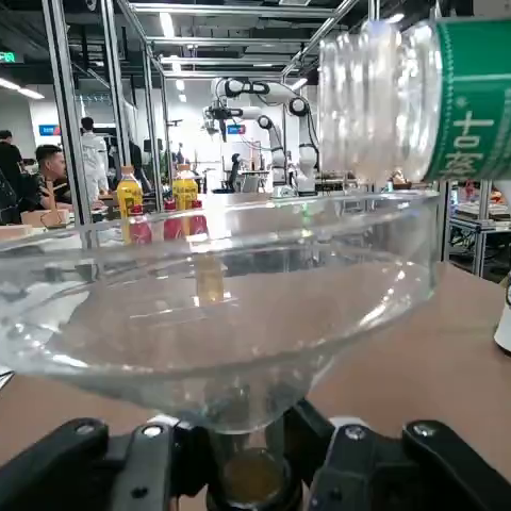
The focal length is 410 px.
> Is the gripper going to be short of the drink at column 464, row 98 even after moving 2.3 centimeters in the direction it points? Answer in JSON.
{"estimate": false}
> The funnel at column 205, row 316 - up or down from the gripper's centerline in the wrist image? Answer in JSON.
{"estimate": "up"}
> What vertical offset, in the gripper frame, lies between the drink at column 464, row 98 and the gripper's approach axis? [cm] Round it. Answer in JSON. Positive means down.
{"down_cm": -11}
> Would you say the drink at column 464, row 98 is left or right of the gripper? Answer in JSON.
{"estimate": "right"}
